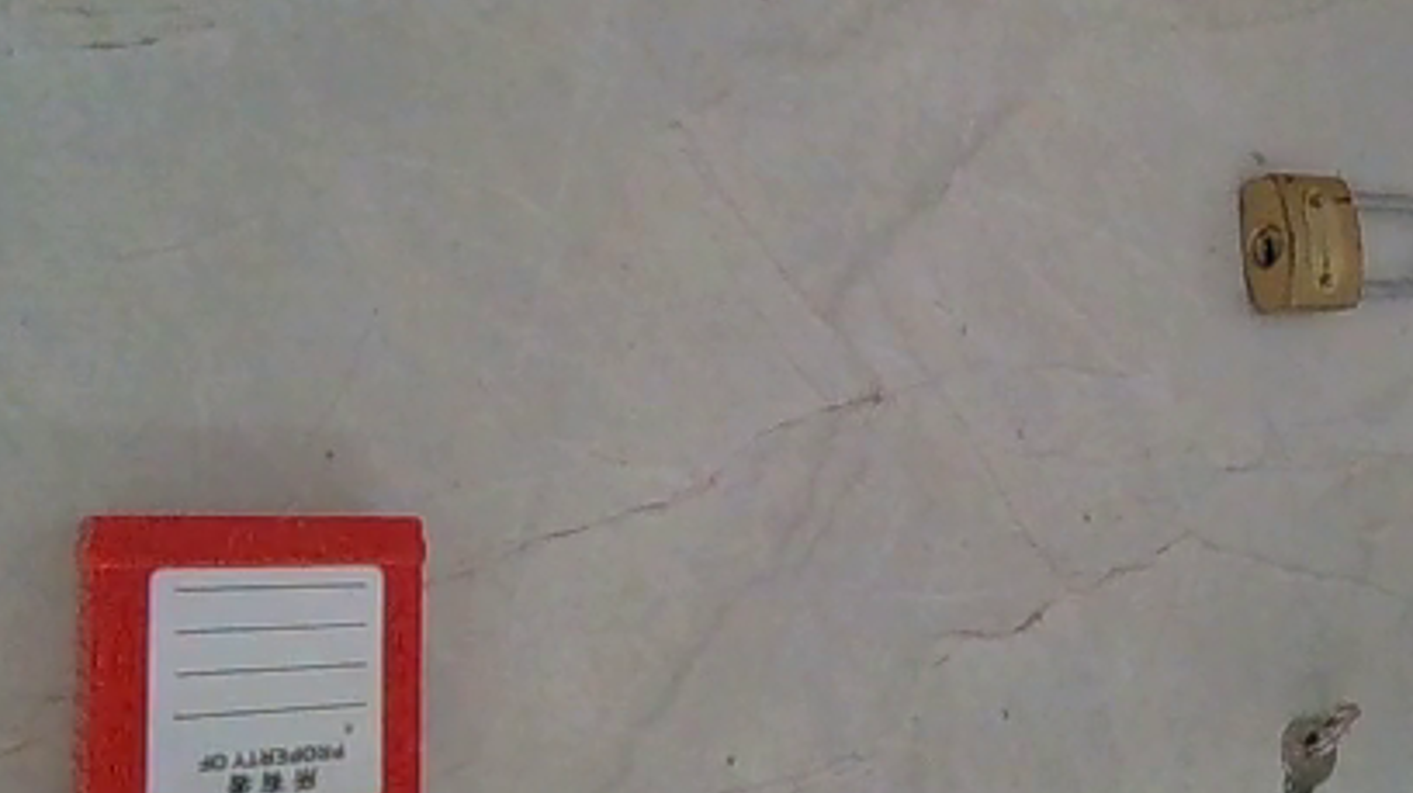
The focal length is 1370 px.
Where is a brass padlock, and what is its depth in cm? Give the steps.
Location: (1296, 216)
Endpoints: (1350, 192), (1350, 306)
Size in pixels = 306 - 192 = 114 px
Actual size ≈ 2.5 cm
Depth = focal length × actual size / size in pixels = 1370 × 2.5 / 114 = 30.0 cm
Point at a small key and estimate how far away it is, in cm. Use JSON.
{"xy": [1314, 739], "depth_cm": 30.2}
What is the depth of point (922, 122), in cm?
25.2
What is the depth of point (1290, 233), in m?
0.29
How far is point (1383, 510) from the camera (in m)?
0.32
